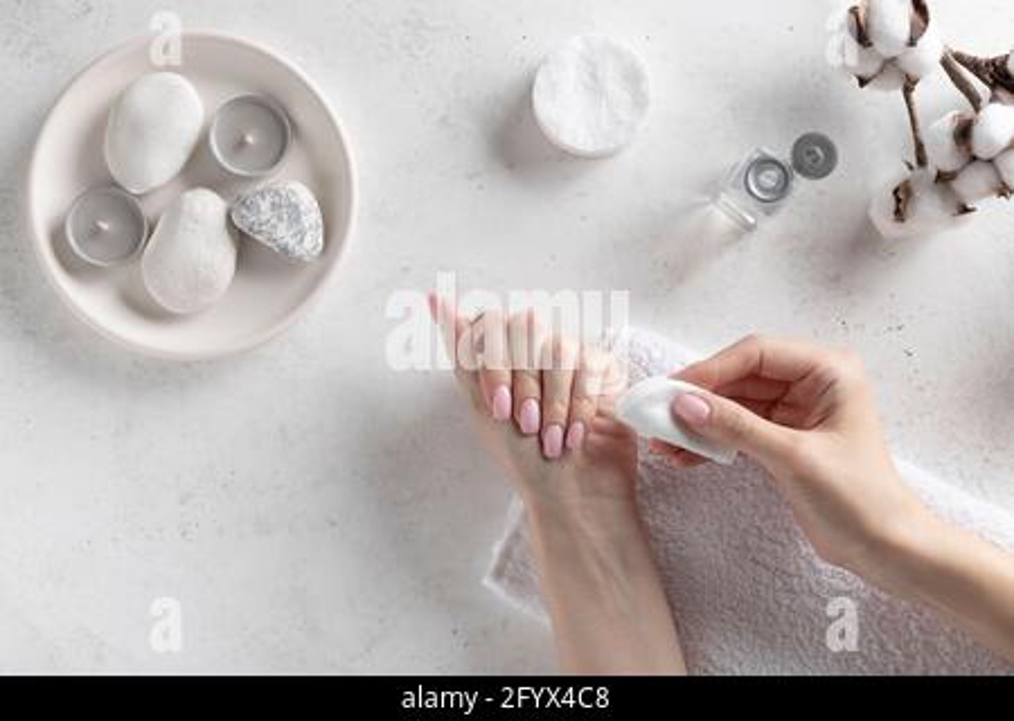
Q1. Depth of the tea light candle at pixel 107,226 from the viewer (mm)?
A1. 870 mm

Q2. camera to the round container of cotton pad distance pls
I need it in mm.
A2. 883 mm

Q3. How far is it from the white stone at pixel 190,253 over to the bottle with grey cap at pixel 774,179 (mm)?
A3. 268 mm

